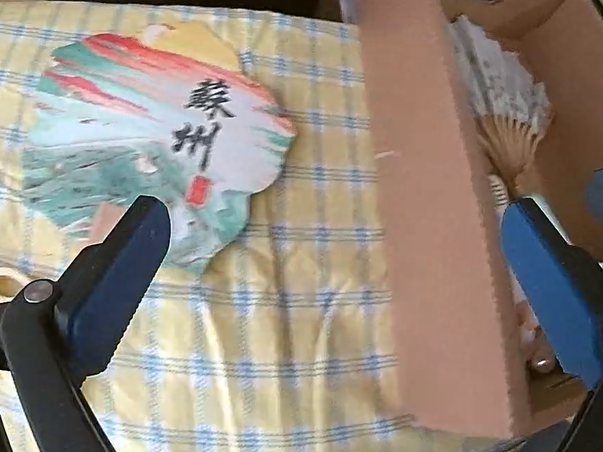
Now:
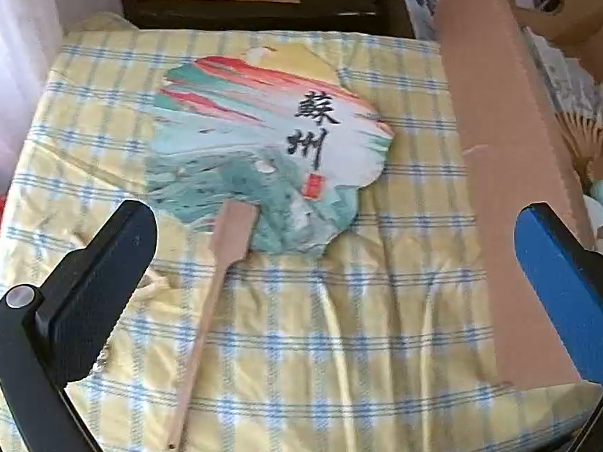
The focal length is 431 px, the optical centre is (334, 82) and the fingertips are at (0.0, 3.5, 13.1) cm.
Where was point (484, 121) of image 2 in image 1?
[401, 121]
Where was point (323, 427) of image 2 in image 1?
out of view
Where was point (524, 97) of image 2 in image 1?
[444, 97]
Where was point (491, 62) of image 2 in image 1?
[413, 54]
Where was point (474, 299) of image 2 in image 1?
[376, 323]
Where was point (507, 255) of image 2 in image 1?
[418, 274]
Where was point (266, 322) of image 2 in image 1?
[144, 340]
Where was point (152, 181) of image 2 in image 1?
[27, 177]
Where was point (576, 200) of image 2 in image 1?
[488, 219]
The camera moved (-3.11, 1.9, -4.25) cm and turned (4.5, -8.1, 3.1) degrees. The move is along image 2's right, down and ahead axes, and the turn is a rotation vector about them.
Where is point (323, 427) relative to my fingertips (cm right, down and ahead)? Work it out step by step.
In image 1: out of view, so can't triangulate
Estimated depth ≈ 20.6 cm
Right of the camera ≈ -0.7 cm
Down from the camera ≈ 21.7 cm
Offset = (right, down, depth) - fingertips = (-0.7, 21.7, 20.6) - (0.0, 3.5, 13.1) = (-0.7, 18.2, 7.5) cm
Between the fingers? no
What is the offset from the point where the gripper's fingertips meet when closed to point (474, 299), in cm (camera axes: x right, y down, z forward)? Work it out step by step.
In image 1: (376, 323)
Lens distortion: large, but it mostly cancels out here
With the camera's turn undone = (376, 323) rotated by (-4.5, 8.1, -3.1) degrees = (458, 372)
Parallax in y = 372 - 299 = 73 px
Pixels from centre = 372 - 82 = 290 px
Depth = (focal length × move down - pixels from centre × move ahead) / parallax = (431 × 1.9 - 290 × (-4.25)) / 73 = (818.9 - (-1232.5)) / 73 = 2051.4 / 73 = 28.1 cm
Right of the camera ≈ 10.5 cm
Down from the camera ≈ 16.2 cm
Offset = (right, down, depth) - fingertips = (10.5, 16.2, 28.1) - (0.0, 3.5, 13.1) = (10.5, 12.7, 15.0) cm
Between the fingers? no
